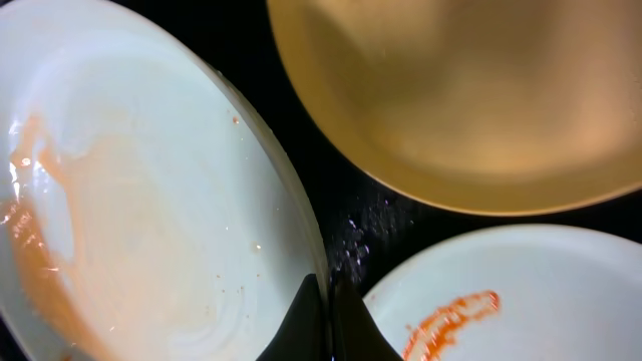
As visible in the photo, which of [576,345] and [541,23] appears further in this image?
[576,345]

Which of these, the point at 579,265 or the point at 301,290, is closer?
the point at 301,290

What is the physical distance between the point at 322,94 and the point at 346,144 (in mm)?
24

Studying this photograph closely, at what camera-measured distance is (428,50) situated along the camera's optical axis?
0.139 m

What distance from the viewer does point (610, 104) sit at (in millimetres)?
131

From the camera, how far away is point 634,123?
0.129 metres

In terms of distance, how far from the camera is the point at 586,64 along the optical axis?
0.130 meters

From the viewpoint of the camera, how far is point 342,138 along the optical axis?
142 mm

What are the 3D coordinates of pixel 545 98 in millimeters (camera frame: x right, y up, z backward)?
(96, 34, -137)

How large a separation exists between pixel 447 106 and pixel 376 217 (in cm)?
6.1

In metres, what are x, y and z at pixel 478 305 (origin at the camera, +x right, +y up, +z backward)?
(0.080, -0.063, -0.162)

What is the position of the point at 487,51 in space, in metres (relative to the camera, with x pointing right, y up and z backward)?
(0.072, 0.054, -0.137)

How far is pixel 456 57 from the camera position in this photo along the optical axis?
0.139 m

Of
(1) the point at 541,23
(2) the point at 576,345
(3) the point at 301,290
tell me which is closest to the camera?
(3) the point at 301,290

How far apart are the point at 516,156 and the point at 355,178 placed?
72 mm

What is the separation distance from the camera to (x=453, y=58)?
0.139m

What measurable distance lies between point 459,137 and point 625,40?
2.69 inches

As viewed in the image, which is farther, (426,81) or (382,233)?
(382,233)

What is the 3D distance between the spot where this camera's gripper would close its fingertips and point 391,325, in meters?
0.090

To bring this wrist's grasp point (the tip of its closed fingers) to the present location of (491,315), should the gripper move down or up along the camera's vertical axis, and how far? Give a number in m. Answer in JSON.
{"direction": "down", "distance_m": 0.034}

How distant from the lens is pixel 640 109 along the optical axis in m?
0.127

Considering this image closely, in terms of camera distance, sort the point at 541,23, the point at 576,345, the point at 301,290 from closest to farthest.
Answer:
the point at 301,290
the point at 541,23
the point at 576,345

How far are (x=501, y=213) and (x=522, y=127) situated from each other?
0.038 meters

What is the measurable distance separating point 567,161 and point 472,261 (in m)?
0.059

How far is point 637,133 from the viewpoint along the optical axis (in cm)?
12.8

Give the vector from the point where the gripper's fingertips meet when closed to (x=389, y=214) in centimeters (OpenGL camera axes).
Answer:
(3.6, 1.8, -6.6)
